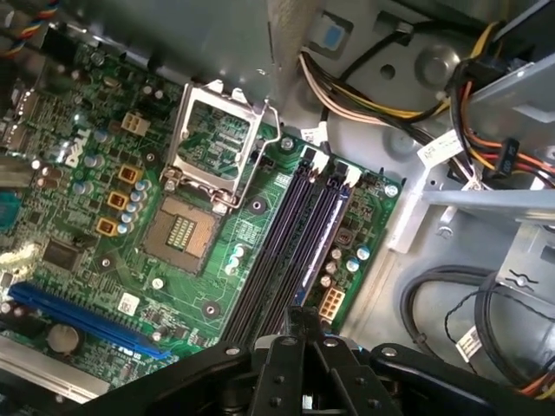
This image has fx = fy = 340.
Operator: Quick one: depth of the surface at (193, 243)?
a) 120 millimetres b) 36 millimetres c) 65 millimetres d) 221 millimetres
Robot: d
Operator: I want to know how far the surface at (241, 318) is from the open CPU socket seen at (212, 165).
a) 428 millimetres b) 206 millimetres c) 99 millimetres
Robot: c
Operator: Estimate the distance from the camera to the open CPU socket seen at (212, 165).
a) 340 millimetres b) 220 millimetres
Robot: b
